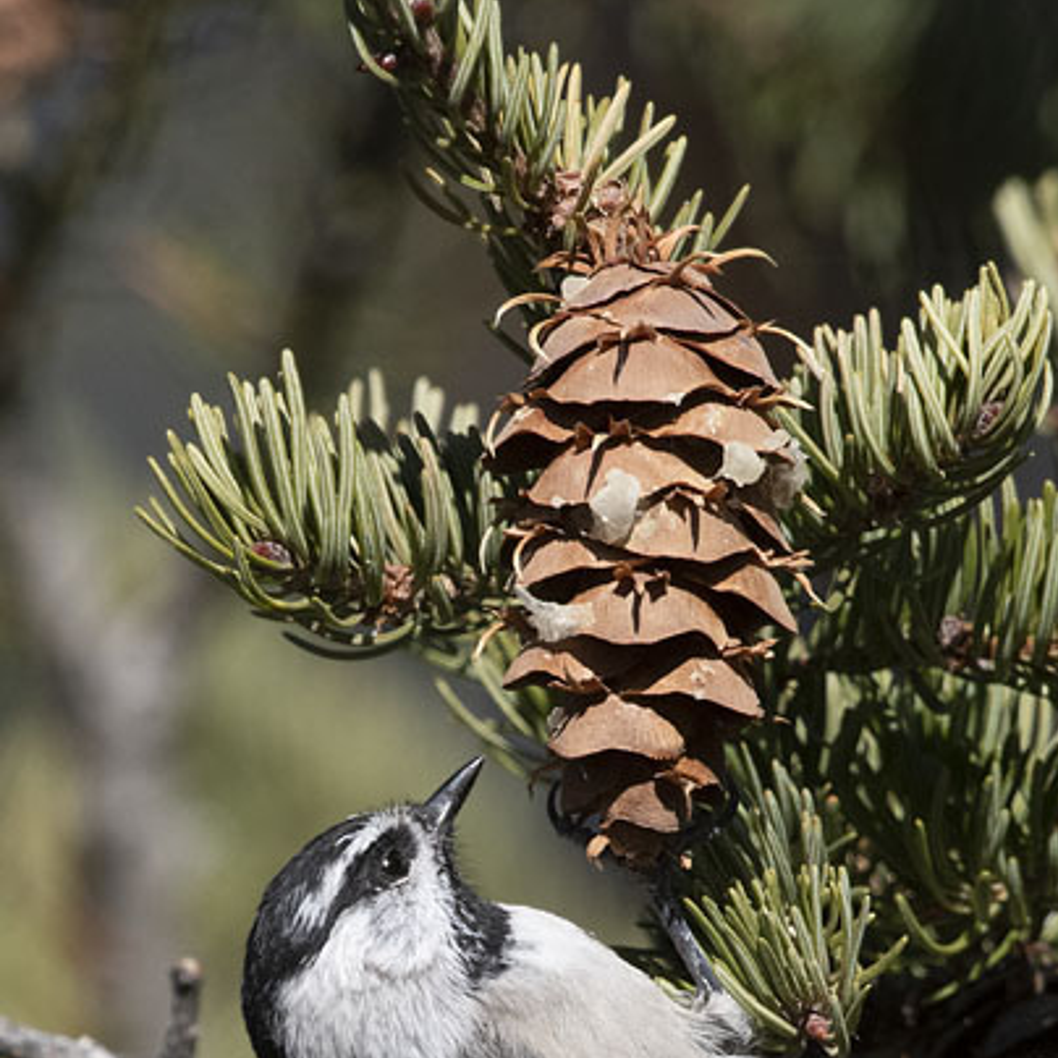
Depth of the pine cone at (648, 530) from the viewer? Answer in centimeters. The pine cone at (648, 530) has a depth from the camera of 30.9 centimeters.
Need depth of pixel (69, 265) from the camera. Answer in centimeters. Pixel (69, 265) sits 53.2 centimeters from the camera.
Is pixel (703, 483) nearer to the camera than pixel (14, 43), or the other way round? Comparing pixel (14, 43) and pixel (703, 483), the smaller distance from the camera belongs to pixel (703, 483).
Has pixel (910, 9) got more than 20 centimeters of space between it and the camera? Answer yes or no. yes
